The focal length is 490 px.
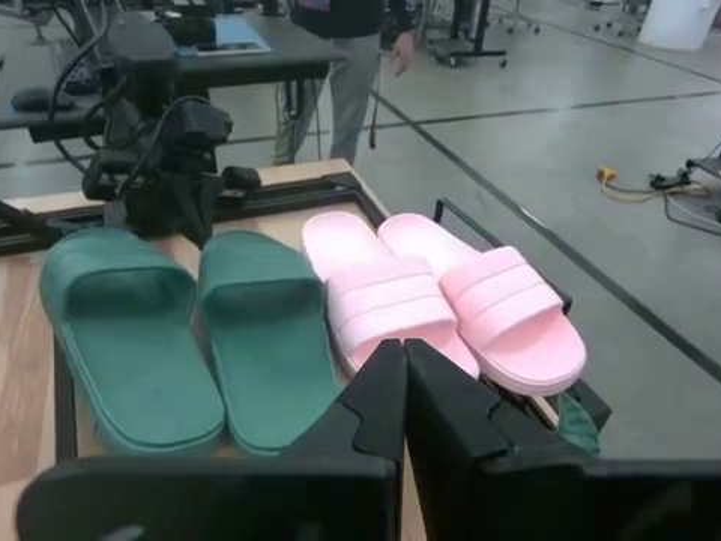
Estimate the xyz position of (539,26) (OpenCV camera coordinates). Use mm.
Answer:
(2171, -2954, 5902)

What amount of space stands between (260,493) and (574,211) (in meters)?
2.888

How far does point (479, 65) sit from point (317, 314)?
502.8 centimetres

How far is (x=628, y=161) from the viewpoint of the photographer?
3202mm

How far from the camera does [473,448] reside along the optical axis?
61 millimetres

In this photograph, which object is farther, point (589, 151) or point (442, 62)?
point (442, 62)

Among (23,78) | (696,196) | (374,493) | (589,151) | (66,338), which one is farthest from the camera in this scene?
(589,151)

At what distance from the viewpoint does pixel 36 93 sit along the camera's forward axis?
3.271 ft

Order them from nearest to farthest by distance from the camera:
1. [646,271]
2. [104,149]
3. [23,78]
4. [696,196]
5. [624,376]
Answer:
[104,149] < [23,78] < [624,376] < [646,271] < [696,196]

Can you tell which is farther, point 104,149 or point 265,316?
point 104,149

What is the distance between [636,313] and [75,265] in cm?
213.3

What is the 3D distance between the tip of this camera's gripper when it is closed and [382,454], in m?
0.051

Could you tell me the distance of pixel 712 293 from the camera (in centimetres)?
214.5

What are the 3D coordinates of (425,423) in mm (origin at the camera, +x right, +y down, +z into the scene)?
(11, 26, 82)

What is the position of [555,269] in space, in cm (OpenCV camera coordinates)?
(88.0, -0.3, 221.4)

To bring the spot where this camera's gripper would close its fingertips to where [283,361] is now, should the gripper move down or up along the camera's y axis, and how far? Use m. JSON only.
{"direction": "down", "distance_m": 0.049}

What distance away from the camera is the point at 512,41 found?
538.9 centimetres

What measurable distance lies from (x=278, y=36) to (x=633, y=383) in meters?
1.600

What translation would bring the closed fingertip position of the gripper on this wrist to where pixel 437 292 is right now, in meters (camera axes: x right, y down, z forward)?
(0.053, -0.001, 0.290)

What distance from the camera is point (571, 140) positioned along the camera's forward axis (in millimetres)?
3449

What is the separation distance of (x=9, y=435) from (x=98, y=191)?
0.884 ft

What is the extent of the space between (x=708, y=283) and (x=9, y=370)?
8.461ft

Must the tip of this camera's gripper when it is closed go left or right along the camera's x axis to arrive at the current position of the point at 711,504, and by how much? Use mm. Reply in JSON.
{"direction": "right", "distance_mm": 17}

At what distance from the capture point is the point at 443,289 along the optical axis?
1.350ft

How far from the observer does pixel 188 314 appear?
1.262ft

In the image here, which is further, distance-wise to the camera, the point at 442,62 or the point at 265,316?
the point at 442,62

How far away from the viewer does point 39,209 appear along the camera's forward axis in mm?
815
